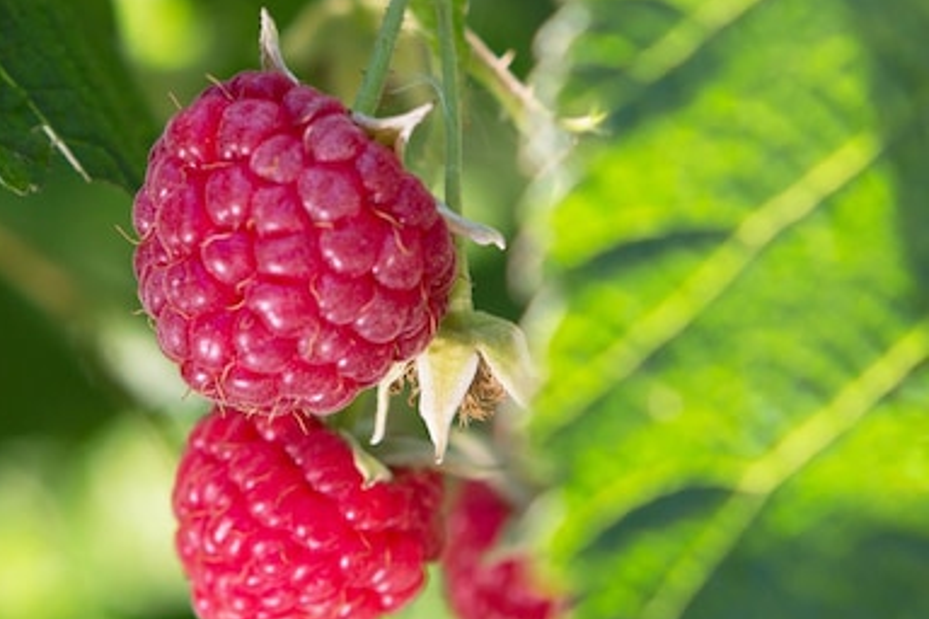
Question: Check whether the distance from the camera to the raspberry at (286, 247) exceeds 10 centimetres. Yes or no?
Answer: yes

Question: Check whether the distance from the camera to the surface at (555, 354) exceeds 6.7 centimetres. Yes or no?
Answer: yes

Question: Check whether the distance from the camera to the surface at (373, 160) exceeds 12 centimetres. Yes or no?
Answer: yes

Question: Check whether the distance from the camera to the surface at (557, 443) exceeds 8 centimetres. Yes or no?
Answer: yes

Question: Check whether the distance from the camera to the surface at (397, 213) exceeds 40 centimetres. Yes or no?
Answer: no

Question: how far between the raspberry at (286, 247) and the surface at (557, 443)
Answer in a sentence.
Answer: The surface at (557, 443) lies at a distance from the raspberry at (286, 247) of about 3.0 centimetres.

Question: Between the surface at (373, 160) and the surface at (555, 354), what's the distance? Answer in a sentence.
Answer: The distance from the surface at (373, 160) to the surface at (555, 354) is 2.9 centimetres.

